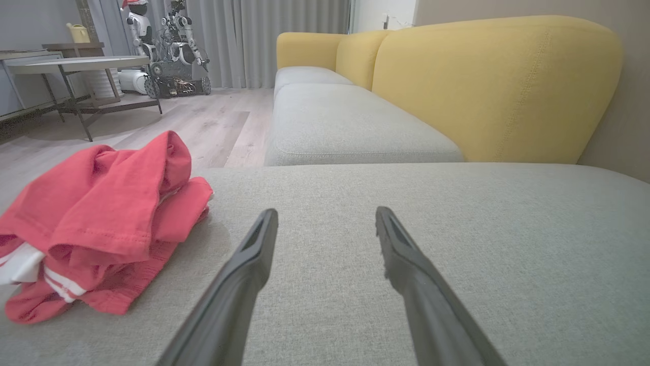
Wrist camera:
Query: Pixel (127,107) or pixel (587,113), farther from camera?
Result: pixel (127,107)
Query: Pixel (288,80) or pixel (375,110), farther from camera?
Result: pixel (288,80)
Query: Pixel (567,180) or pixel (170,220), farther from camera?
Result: pixel (567,180)
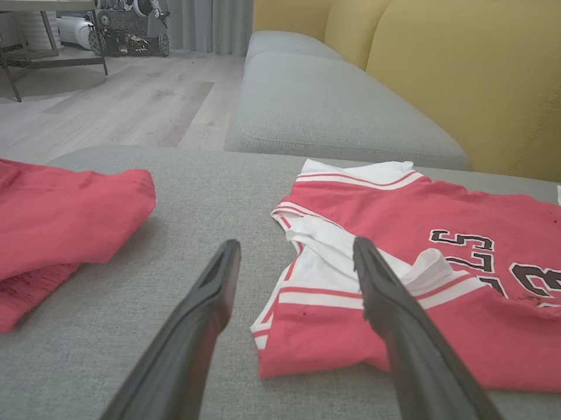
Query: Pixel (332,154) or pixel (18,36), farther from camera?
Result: pixel (18,36)
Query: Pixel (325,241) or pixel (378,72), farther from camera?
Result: pixel (378,72)
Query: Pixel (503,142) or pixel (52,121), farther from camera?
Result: pixel (52,121)
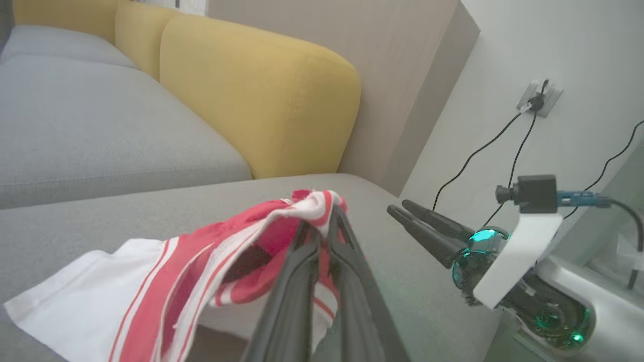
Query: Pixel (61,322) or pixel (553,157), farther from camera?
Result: pixel (553,157)
